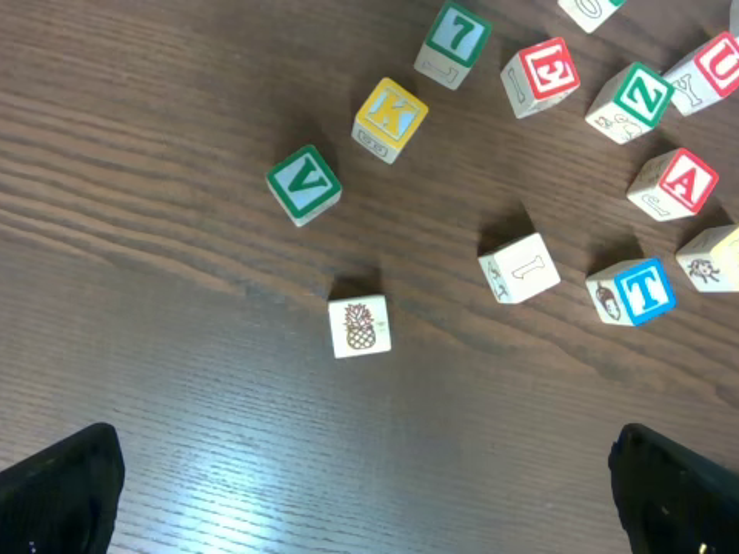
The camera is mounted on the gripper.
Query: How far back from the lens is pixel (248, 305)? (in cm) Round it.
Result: 29 centimeters
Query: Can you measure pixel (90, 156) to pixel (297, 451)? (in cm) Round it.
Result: 21 centimeters
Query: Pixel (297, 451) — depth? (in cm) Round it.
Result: 29 centimeters
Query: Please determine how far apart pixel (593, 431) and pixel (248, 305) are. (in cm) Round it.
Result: 22 centimeters
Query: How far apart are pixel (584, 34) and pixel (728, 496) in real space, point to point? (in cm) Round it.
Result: 32 centimeters
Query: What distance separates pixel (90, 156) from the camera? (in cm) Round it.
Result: 28 centimeters
